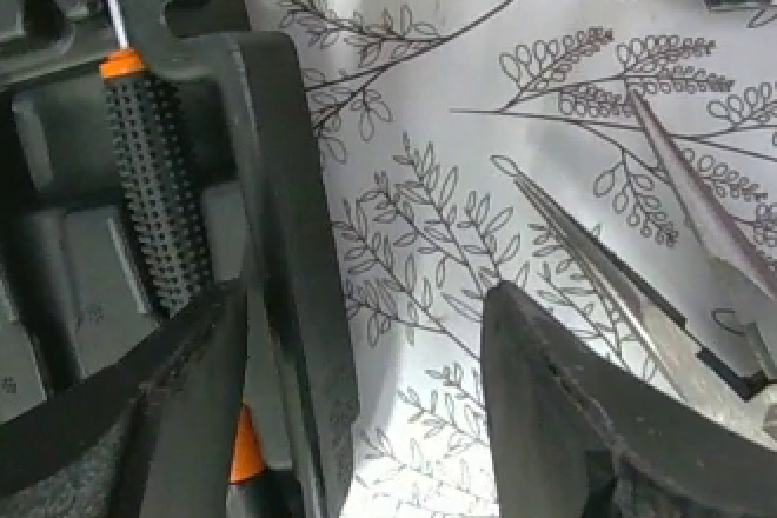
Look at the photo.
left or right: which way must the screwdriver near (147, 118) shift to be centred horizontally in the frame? Right
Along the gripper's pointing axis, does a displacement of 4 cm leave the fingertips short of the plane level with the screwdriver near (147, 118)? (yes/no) No
